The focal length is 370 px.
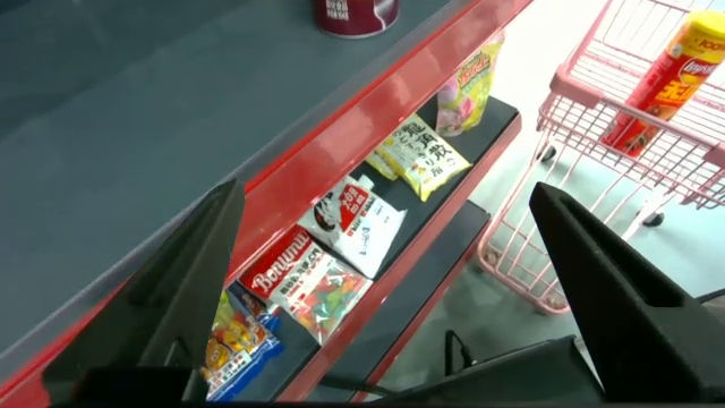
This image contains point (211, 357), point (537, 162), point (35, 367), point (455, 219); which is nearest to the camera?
point (35, 367)

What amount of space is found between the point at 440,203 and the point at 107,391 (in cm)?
65.3

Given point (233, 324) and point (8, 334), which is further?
point (233, 324)

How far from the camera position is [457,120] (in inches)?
28.80

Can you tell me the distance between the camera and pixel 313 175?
0.764 feet

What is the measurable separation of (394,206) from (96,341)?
0.617 metres

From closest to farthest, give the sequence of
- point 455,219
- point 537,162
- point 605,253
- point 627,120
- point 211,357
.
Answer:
point 605,253
point 211,357
point 627,120
point 455,219
point 537,162

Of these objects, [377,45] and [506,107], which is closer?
[377,45]

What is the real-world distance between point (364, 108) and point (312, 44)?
0.222ft

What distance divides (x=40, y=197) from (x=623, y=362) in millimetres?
273

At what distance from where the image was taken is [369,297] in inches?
23.76

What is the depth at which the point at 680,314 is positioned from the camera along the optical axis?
77 mm

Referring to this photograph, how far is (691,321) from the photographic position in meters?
0.075

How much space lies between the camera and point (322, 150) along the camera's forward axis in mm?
232

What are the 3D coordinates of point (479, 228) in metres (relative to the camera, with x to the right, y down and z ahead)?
(0.345, 0.051, 1.097)

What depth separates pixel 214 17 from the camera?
0.292 metres

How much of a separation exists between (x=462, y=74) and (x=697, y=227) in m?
1.098

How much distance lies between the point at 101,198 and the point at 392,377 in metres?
0.924

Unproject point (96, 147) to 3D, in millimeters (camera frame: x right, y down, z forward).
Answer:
(-163, -39, 223)

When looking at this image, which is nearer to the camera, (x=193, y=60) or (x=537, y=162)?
(x=193, y=60)

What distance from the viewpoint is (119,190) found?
0.671 ft

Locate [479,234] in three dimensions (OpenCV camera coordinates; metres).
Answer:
(0.343, 0.068, 1.089)

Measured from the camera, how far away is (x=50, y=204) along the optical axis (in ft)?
0.664
